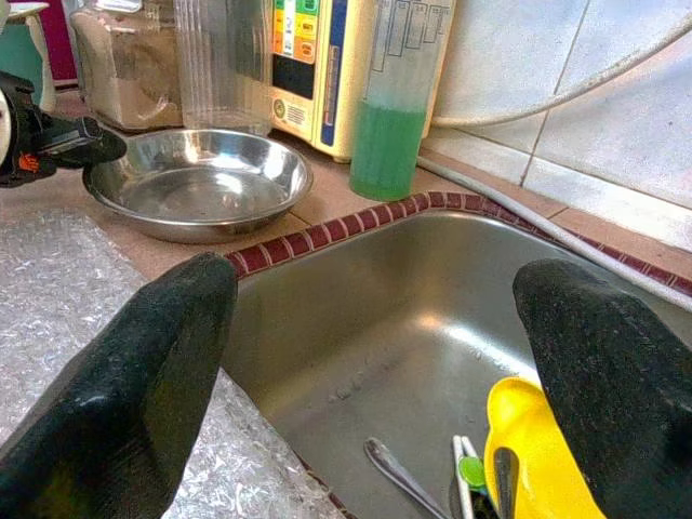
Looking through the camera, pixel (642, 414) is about 0.060 m away.
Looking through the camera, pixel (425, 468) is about 0.340 m away.
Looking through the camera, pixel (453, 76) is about 0.489 m away.
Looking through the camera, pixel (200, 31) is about 0.405 m away.
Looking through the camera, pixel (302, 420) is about 0.362 m away.
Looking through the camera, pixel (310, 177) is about 0.338 m away.
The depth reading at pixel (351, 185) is 0.401 m.
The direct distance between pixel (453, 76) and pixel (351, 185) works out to 0.202 m.
